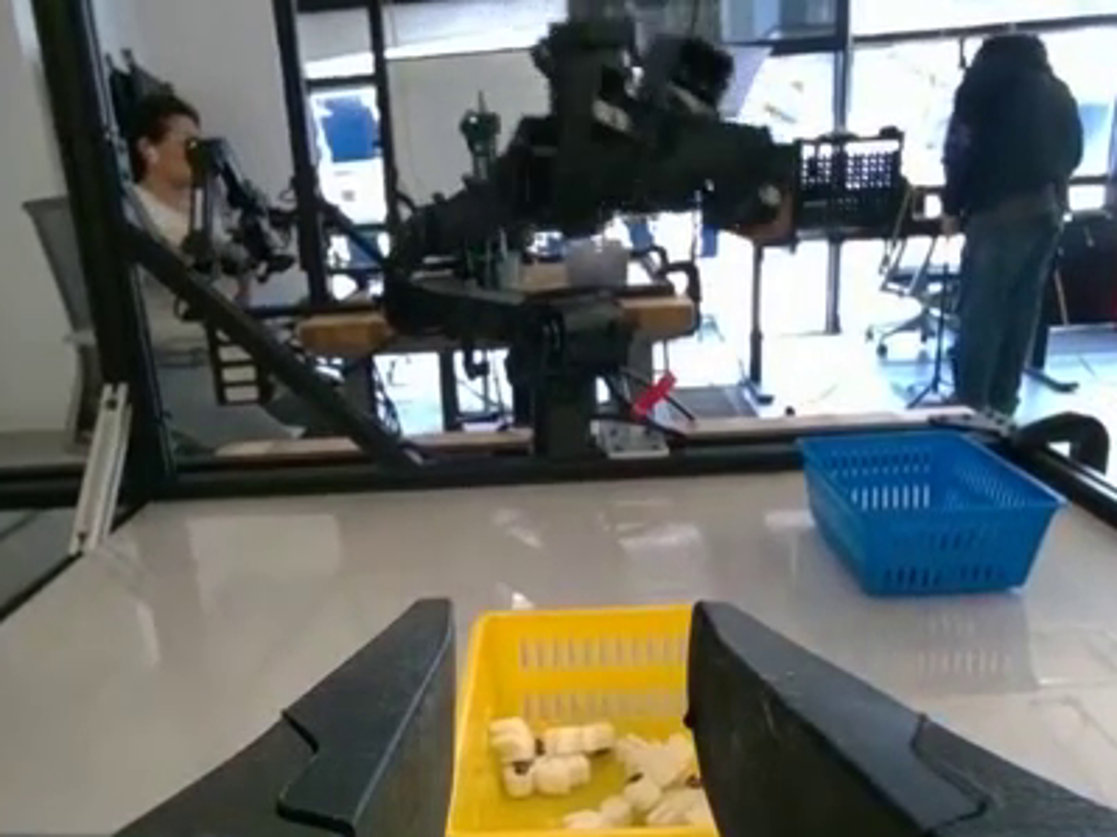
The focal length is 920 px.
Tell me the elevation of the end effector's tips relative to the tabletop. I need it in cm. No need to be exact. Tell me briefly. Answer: To bring its tips level with the tabletop, the hand must descend 21 cm.
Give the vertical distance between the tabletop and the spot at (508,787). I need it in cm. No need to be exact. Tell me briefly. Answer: Relative to the tabletop, the height of the spot at (508,787) is 2 cm.
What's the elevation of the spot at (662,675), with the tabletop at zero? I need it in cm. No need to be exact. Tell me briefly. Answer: Relative to the tabletop, the height of the spot at (662,675) is 5 cm.
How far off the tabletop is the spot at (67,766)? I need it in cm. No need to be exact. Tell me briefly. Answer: The spot at (67,766) is 0 cm above the tabletop.
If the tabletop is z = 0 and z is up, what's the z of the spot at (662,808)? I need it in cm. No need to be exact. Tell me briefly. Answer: Measured up from the tabletop, the spot at (662,808) is at 2 cm.
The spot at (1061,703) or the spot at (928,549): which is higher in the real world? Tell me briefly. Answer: The one that's higher is the spot at (928,549).
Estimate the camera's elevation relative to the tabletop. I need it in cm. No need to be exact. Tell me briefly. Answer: The camera is 26 cm above the tabletop.
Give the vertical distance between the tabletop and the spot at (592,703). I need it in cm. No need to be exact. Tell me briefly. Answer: Relative to the tabletop, the height of the spot at (592,703) is 4 cm.
